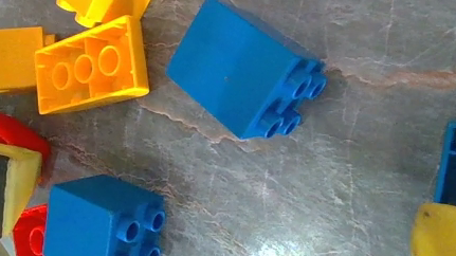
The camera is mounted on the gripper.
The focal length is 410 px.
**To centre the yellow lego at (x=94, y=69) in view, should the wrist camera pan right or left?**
Left

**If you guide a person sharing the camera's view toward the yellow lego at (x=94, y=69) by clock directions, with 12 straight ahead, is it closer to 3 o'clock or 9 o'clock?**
9 o'clock

